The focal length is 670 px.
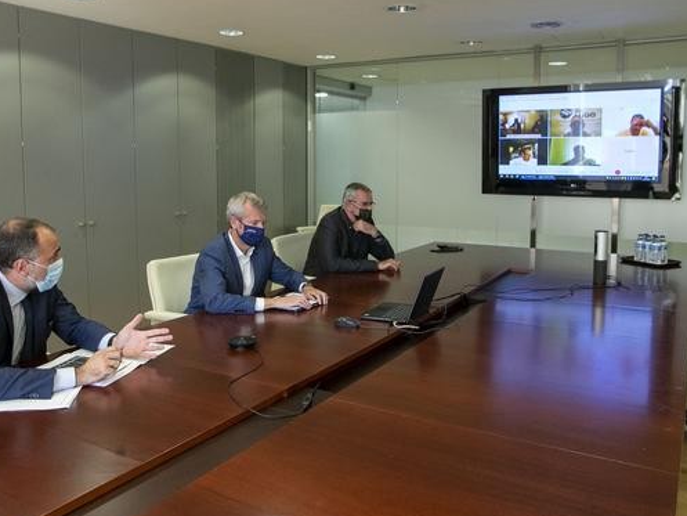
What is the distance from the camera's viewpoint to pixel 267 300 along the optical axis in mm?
2894

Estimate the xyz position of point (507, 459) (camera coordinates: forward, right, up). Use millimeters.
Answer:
(1488, 364, -446)

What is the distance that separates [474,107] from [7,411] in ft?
18.5

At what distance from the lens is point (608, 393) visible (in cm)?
192

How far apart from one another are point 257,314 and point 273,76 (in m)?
4.80

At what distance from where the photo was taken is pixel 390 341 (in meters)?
2.55

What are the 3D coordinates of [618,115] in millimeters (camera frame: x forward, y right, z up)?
(4804, 1966, 1018)

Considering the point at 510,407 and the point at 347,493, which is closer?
the point at 347,493

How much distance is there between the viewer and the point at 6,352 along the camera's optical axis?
6.93 feet

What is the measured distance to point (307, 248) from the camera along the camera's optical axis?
15.8ft

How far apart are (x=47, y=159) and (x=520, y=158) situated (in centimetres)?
360

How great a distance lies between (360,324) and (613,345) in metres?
0.94

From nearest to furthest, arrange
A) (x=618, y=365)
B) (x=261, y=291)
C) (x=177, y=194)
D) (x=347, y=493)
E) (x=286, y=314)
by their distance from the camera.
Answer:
(x=347, y=493) → (x=618, y=365) → (x=286, y=314) → (x=261, y=291) → (x=177, y=194)

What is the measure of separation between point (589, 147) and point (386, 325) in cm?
302

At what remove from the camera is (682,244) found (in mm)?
5990

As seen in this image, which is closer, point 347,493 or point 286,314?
point 347,493

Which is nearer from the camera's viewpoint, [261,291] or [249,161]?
[261,291]

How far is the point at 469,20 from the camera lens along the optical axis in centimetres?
502

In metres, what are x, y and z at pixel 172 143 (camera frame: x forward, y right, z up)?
(6.01, -1.54, 1.03)

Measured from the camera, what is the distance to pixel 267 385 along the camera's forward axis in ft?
6.40

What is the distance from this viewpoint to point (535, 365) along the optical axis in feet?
7.12

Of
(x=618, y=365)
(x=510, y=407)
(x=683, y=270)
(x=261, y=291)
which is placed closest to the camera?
(x=510, y=407)

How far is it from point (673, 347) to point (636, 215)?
3857 mm
